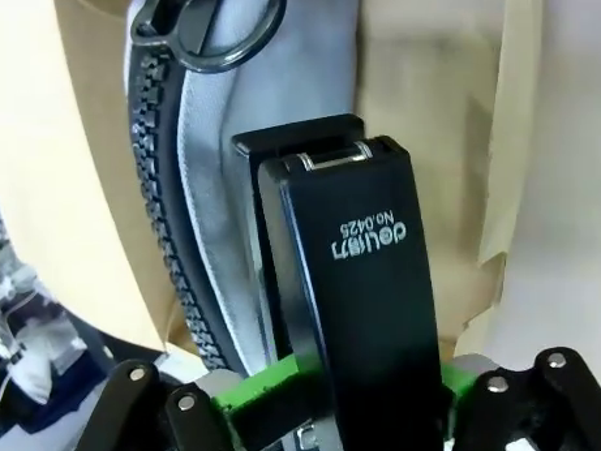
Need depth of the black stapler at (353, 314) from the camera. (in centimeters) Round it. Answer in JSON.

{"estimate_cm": 10}

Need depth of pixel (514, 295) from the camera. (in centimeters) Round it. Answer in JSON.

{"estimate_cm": 24}

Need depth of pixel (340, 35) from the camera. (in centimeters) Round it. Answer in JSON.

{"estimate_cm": 18}

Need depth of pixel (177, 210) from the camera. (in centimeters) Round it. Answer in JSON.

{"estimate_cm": 17}

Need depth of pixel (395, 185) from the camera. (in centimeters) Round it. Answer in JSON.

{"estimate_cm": 10}

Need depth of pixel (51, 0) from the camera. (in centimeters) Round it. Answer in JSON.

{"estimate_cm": 17}

